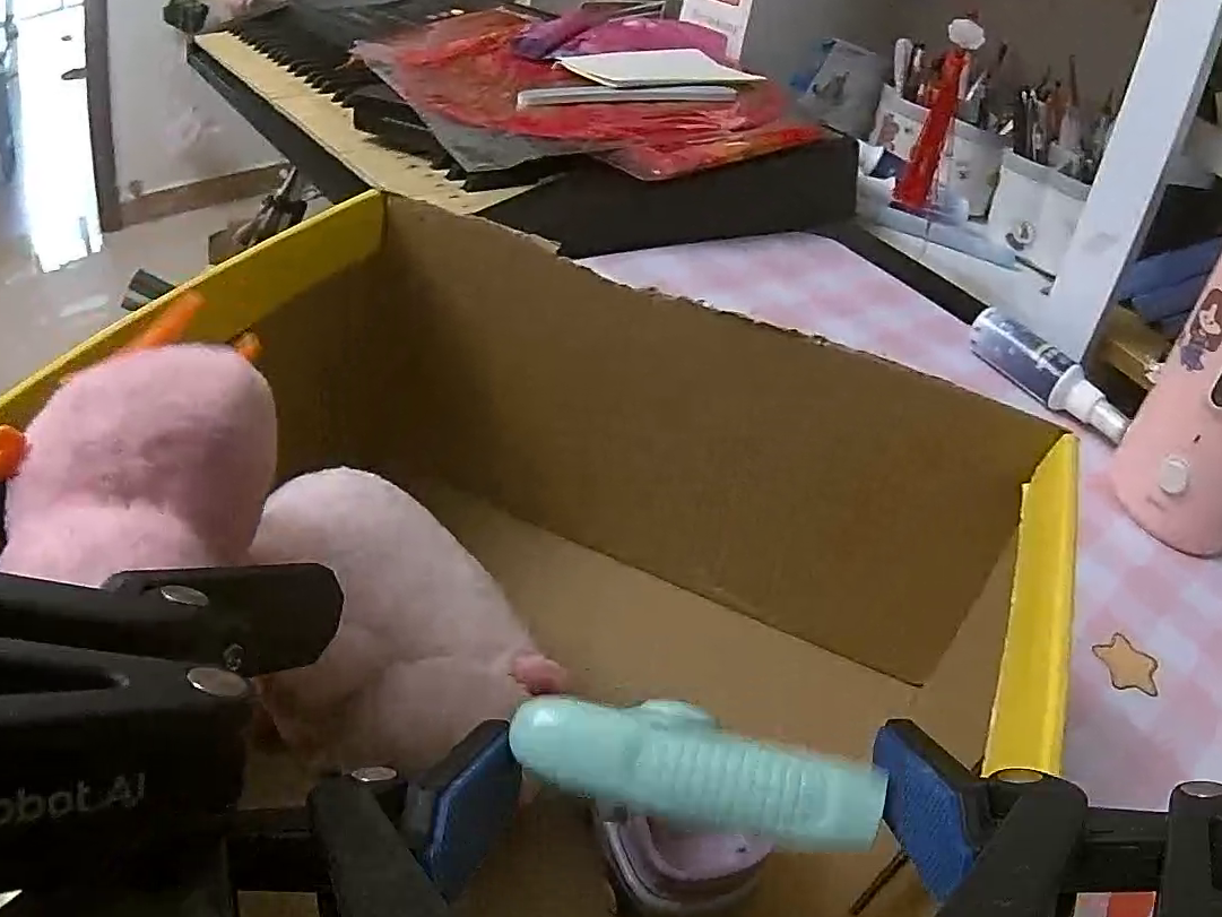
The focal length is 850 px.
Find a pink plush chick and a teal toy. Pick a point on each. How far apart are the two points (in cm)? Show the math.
Pink plush chick: at (147, 466), depth ≈ 12.4 cm
Teal toy: at (656, 757), depth ≈ 12.7 cm
Gap in the image plane ≈ 10.0 cm
Depth gap = 12.7 − 12.4 = 0.3 cm
Straight-line distance = √(gap in the image plane² + depth gap²) = √(10.0² + 0.3²) = 10.0 cm
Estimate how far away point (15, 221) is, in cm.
194.3
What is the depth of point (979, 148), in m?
0.68
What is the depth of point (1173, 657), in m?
0.34
